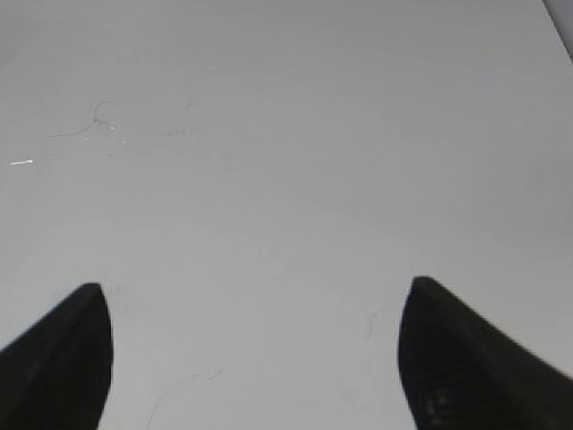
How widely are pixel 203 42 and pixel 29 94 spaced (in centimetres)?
15.6

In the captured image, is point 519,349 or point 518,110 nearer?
point 519,349

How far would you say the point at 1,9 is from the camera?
0.521 metres

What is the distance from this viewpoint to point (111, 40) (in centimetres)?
50.2

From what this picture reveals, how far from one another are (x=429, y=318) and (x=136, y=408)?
0.249 m

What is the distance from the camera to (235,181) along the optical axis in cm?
41.2

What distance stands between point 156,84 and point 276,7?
156 millimetres

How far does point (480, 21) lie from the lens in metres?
0.549

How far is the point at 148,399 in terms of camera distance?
31.4cm

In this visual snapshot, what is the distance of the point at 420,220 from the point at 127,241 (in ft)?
0.668

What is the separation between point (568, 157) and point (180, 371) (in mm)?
333

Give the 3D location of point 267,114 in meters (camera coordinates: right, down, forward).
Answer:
(-0.016, -0.082, 0.456)

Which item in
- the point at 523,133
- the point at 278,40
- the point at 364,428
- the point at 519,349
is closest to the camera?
the point at 519,349

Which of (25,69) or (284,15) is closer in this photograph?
(25,69)

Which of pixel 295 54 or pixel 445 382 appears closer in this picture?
pixel 445 382

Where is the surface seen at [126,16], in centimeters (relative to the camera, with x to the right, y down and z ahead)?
(-15.1, -18.7, 52.5)

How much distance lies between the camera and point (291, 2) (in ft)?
1.814

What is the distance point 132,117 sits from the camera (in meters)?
0.446

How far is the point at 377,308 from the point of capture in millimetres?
357

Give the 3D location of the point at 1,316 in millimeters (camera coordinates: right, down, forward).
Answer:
(-173, 61, 338)

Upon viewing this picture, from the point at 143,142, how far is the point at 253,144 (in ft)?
0.279

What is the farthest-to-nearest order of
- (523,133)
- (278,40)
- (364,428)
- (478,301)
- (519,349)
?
1. (278,40)
2. (523,133)
3. (478,301)
4. (364,428)
5. (519,349)

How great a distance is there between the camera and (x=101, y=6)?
533mm
